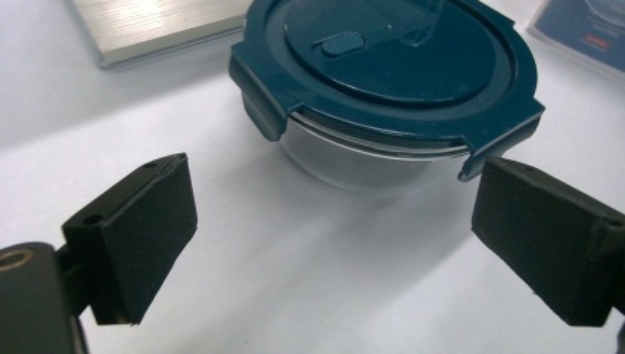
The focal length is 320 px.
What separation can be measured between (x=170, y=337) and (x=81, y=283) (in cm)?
8.5

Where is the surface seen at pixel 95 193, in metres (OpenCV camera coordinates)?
(-0.117, 0.009, 0.170)

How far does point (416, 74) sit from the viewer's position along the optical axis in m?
0.145

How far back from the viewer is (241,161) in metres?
0.192

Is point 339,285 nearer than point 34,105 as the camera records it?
Yes

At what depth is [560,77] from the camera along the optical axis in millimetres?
275

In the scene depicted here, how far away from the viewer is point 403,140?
5.01 inches

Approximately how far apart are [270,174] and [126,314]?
0.125m

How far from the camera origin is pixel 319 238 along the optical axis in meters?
0.167

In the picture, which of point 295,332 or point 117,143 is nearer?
point 295,332

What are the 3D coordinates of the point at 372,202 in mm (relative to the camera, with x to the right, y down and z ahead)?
(34, 15, 183)

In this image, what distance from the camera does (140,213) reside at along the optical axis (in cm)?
7.2

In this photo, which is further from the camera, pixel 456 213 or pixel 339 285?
pixel 456 213

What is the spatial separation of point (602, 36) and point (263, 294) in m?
0.344

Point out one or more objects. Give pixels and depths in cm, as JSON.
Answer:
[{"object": "dark blue clip lid", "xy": [383, 81], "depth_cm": 14.0}]

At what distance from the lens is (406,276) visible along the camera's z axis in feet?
0.525

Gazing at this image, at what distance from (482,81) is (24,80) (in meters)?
0.283

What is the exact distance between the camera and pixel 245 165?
19.0 cm
